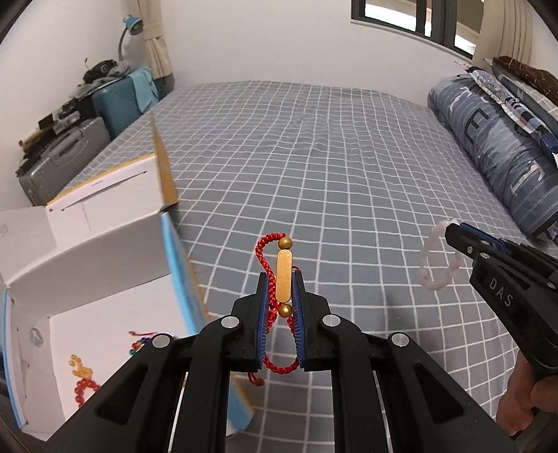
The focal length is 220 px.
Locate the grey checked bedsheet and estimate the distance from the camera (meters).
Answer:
(317, 170), 0.518 meters

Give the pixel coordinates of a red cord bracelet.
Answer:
(283, 275)

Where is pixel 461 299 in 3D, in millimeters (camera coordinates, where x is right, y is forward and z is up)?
(307, 266, -123)

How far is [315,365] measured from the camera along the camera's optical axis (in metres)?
0.062

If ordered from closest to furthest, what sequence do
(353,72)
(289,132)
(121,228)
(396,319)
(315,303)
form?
(315,303) < (121,228) < (396,319) < (289,132) < (353,72)

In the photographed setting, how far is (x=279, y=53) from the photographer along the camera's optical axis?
33.28 inches

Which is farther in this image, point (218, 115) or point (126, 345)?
point (218, 115)

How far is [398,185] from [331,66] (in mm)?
765

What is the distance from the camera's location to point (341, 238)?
36.5cm

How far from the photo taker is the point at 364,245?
1.160 ft

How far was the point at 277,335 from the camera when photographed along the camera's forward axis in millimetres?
253

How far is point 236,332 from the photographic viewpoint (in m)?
0.071

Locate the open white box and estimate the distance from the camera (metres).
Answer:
(99,257), 0.213 metres

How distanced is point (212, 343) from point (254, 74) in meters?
1.203

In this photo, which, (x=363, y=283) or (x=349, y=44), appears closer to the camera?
(x=363, y=283)

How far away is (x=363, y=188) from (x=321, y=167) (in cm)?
11.6

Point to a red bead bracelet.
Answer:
(82, 387)

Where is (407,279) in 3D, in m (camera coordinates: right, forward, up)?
(0.202, 0.301, -0.084)

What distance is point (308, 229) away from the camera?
38.0cm

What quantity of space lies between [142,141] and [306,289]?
768 millimetres

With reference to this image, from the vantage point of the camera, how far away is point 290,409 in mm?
190
